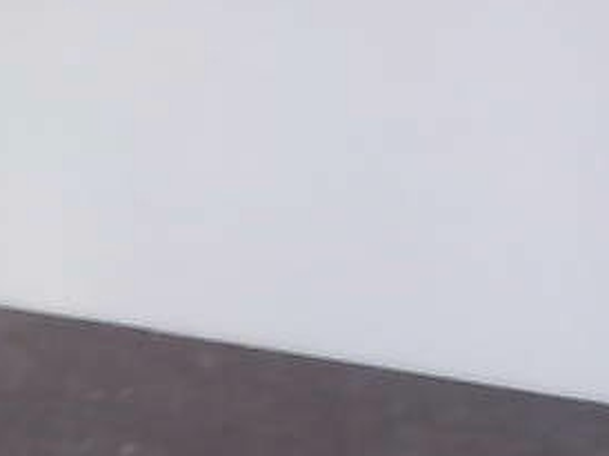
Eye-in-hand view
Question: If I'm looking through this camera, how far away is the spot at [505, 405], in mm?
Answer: 755 millimeters.

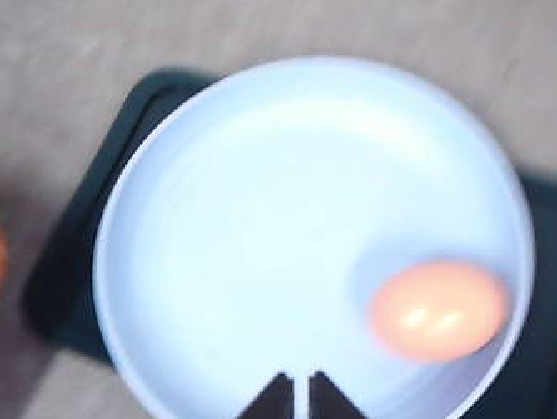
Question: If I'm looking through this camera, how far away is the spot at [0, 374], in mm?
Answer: 372 millimeters.

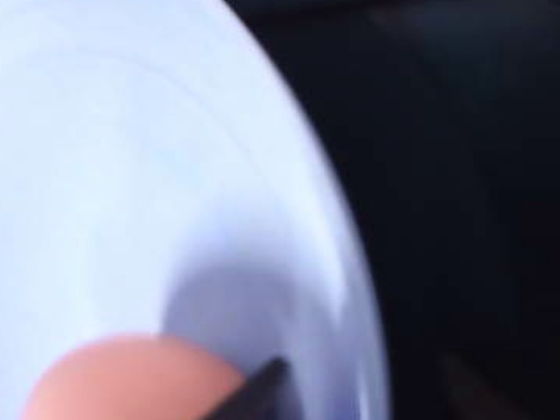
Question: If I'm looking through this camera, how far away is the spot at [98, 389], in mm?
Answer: 118 millimeters.

